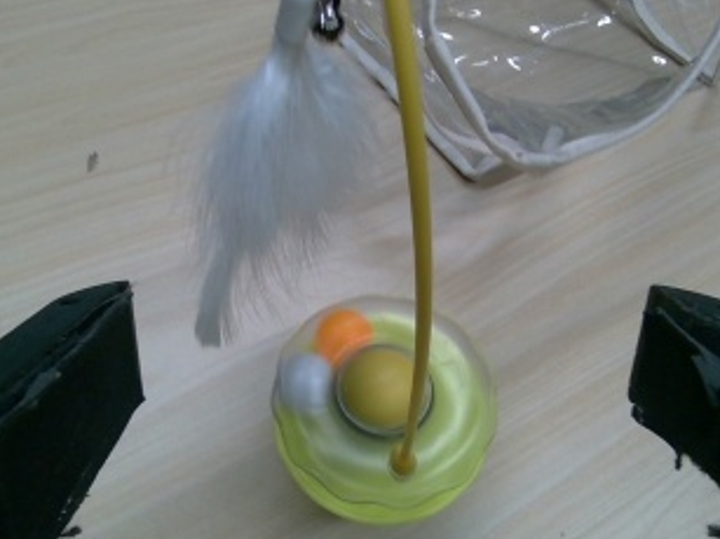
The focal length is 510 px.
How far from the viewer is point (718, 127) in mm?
387

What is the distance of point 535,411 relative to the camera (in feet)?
0.838

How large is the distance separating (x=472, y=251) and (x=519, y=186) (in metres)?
0.064

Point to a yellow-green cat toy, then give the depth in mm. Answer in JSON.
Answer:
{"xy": [383, 415], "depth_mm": 182}

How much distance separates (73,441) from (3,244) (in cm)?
24.8

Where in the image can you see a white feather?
(268, 169)

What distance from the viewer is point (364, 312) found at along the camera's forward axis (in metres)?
0.211

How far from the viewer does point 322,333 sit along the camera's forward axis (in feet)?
0.672

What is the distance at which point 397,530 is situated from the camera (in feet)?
0.720

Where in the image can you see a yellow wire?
[413, 214]

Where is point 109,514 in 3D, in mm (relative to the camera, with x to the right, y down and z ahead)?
(-105, 103, 207)

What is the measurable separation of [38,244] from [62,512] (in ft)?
0.798

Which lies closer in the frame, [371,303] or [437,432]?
[437,432]

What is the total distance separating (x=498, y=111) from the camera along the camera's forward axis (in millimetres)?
356

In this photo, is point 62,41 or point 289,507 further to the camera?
point 62,41

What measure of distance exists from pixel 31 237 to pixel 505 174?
28.3cm

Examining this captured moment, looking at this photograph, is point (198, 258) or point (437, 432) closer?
point (437, 432)

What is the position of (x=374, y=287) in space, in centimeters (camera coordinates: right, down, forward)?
(0.7, 1.0, 27.9)

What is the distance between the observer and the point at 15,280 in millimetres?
253

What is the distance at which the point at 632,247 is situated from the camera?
317mm
